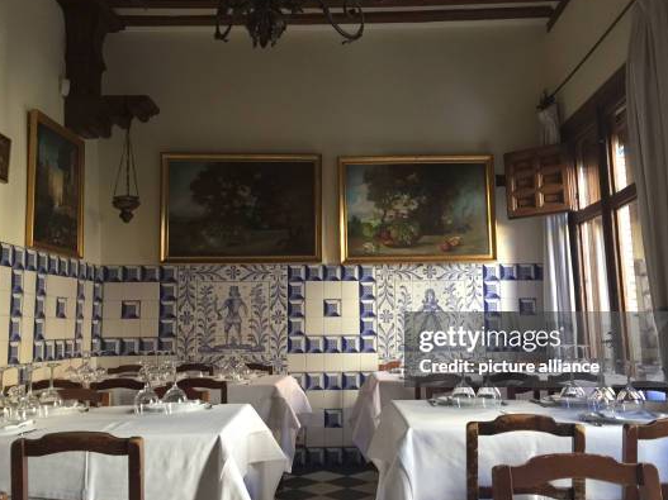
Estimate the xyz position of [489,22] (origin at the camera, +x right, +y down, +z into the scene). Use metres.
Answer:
(1.77, -2.59, 7.21)

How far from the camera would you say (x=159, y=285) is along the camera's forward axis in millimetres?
6789

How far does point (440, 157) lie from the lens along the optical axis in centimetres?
696

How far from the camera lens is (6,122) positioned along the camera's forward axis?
201 inches

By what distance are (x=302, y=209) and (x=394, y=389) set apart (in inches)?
92.3

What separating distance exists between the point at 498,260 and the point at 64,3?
17.1 ft

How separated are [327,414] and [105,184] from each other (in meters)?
3.46

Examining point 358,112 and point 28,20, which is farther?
point 358,112

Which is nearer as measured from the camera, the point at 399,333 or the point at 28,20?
the point at 28,20

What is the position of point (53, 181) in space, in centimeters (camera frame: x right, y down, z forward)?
(-256, -62, 580)

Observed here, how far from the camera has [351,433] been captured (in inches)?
260

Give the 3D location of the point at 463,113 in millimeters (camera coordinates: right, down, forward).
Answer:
(1455, -1540, 7142)

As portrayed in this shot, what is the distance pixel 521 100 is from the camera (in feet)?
23.5

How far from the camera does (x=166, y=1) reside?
6465 millimetres

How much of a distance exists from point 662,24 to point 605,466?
3595 mm

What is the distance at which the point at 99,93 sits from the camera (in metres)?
6.62

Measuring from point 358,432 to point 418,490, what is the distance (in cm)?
323

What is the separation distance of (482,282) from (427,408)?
3.86 metres

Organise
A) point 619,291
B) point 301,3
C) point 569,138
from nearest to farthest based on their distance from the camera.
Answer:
point 301,3 → point 619,291 → point 569,138

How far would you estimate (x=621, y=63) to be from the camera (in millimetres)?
5184

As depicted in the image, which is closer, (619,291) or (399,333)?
(619,291)

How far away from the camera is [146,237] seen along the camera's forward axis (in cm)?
688

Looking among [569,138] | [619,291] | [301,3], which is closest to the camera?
[301,3]
